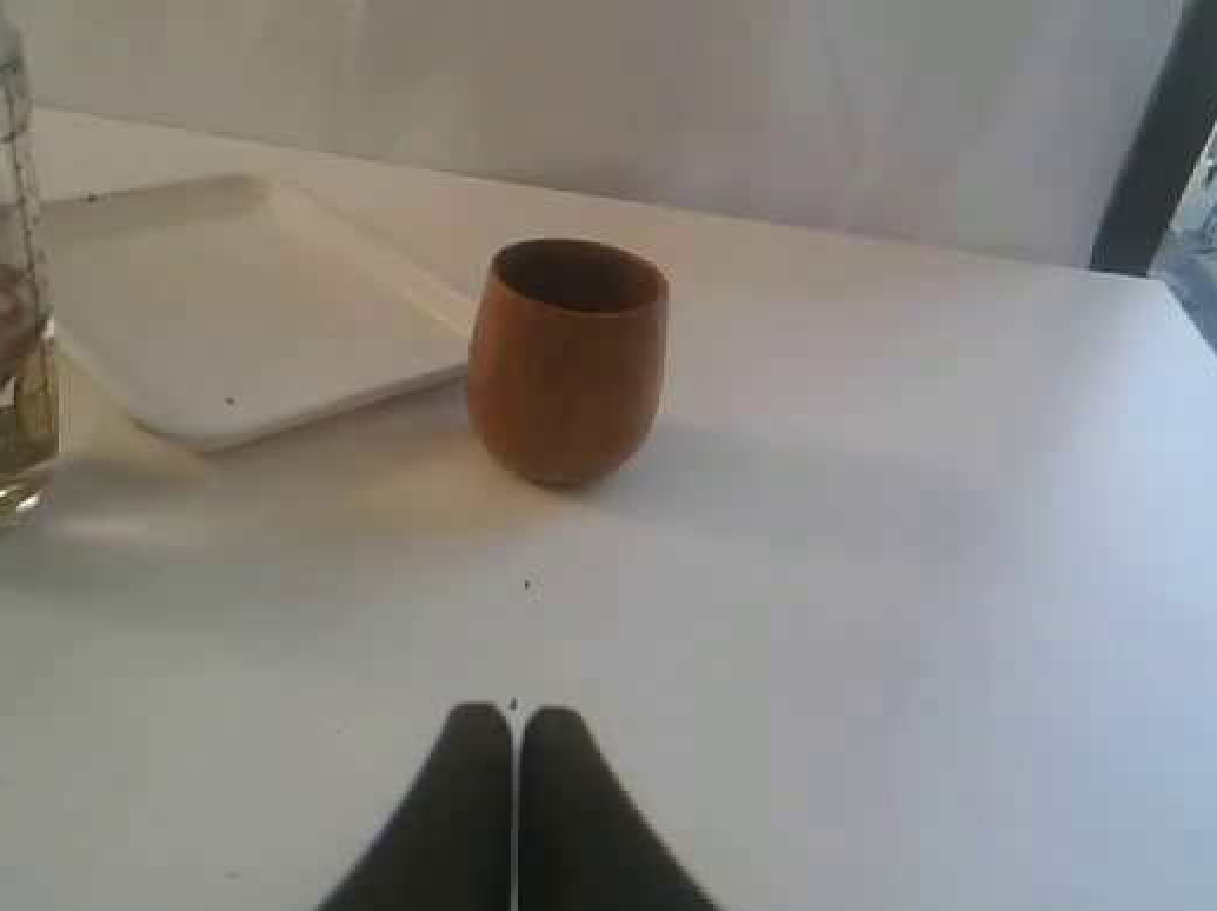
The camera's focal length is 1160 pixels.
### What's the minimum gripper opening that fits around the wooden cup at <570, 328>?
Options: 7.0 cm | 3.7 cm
7.0 cm

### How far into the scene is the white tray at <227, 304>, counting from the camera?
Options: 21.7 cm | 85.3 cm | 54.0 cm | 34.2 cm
54.0 cm

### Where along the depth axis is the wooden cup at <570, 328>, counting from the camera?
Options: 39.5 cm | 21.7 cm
39.5 cm

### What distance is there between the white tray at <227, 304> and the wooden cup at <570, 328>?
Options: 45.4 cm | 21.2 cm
21.2 cm

